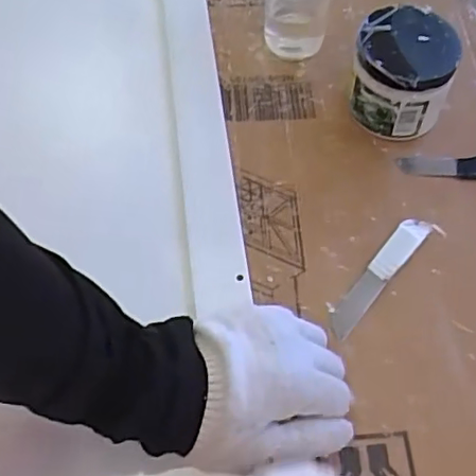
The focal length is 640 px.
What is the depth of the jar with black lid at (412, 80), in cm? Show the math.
Endpoints: (406, 4), (406, 140)
True size ~ 11.2 cm
Size in the image = 140 - 4 = 136 px
Depth = focal length * true size / size in the image = 640 * 11.2 / 136 = 52.7 cm
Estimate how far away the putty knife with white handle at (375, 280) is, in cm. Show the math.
Endpoints: (422, 221), (332, 332)
True size ~ 10.6 cm
Size in the image = sqrt((422 - 332)**2 + (332 - 221)**2) = 143 px
Depth = focal length * true size / size in the image = 640 * 10.6 / 143 = 47.4 cm
